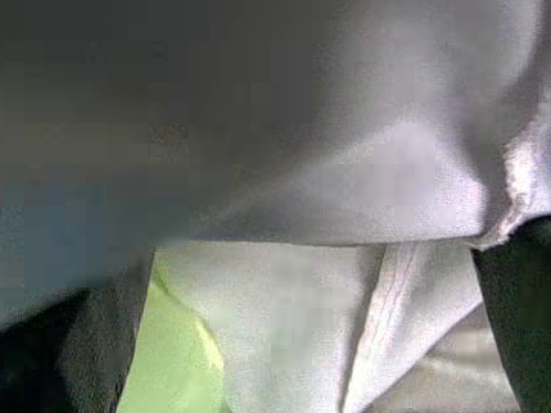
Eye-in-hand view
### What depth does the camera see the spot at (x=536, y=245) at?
Maybe 0.071 m.

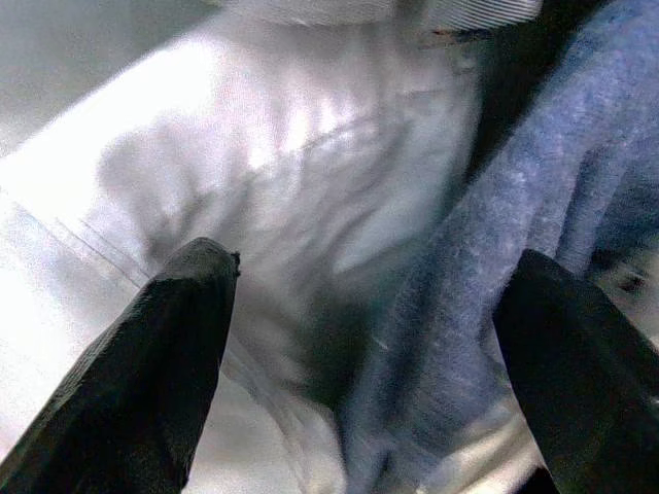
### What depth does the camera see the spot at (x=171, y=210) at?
Maybe 0.102 m.

